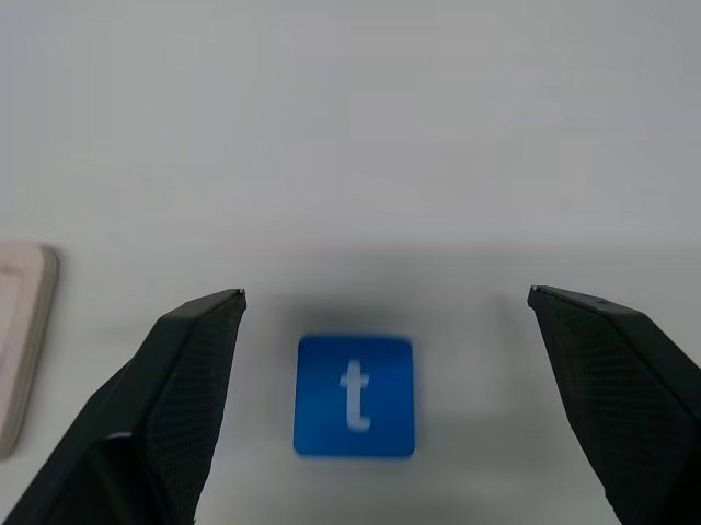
1. What's the 3D distance the spot at pixel (374, 319) to the spot at pixel (206, 416), in mm? Just the number.
62
2. Please estimate how far the spot at pixel (670, 488) lies from the spot at pixel (538, 294). Report lengths in mm. Just the number.
47
3. How far away from the viewer does the spot at pixel (26, 258) sit, in mm? Just the number.
129
4. does the spot at pixel (670, 488) exceed 41 mm in distance from the camera
Write 1 for yes and 0 for no.
1
5. distance camera the spot at pixel (538, 294)
Report lengths in mm. Just the number.
101
6. How much more depth does the spot at pixel (43, 288) have than the spot at pixel (206, 416), in mm? Just the number.
50
7. Estimate the distance from the camera to the spot at pixel (321, 282). Report lengths in mm. Just the number.
132
8. Tell me how far into the scene the spot at pixel (374, 319) sits, measured from the camera. Report lengths in mm. Just the number.
128
